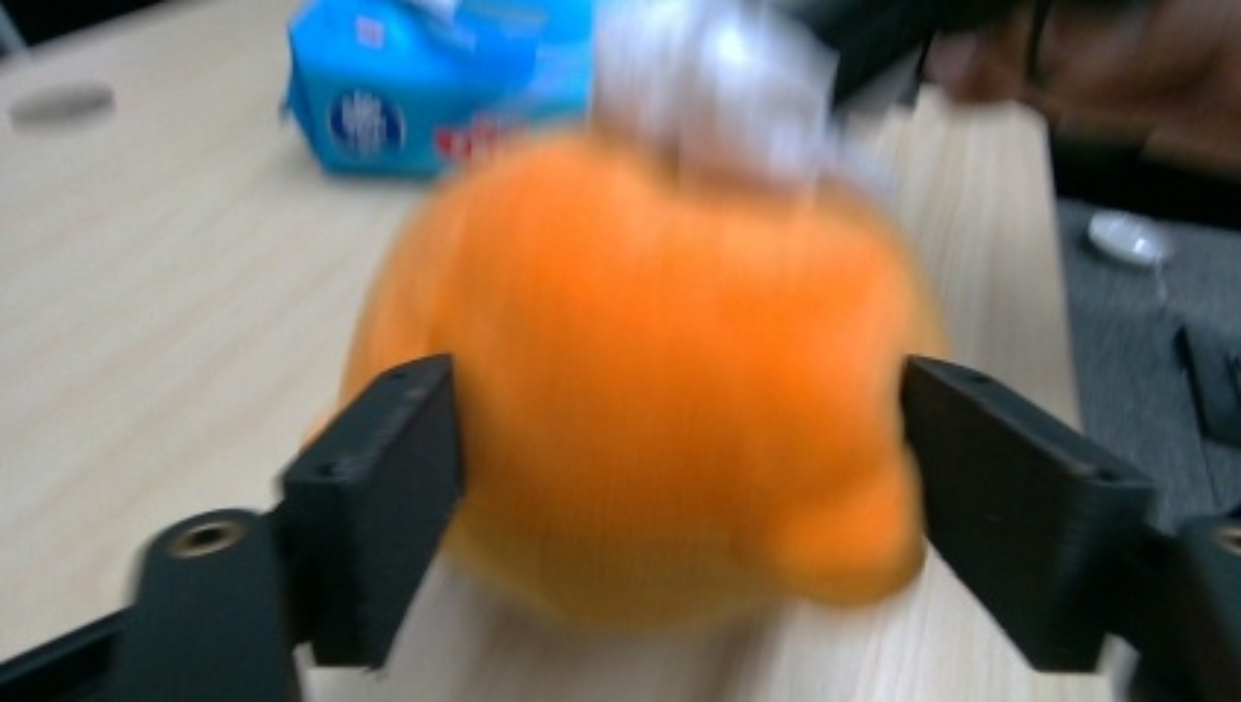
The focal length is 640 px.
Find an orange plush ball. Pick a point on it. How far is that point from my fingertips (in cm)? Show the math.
Where the fingertips would meet: at (678, 387), depth ≈ 11.2 cm
Orange plush ball: at (677, 323), depth ≈ 8.8 cm
Forward = object depth − fingertip depth = 8.8 − 11.2 = -2.4 cm
Right of the fingertips ≈ -0.2 cm
Down from the fingertips ≈ -1.0 cm
Straight-line distance = √(forward² + right² + down²) = √((-2.4)² + (-0.2)² + (-1.0)²) = 2.6 cm
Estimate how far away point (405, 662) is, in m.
0.155
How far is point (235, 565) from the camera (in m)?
0.056
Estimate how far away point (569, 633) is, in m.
0.160
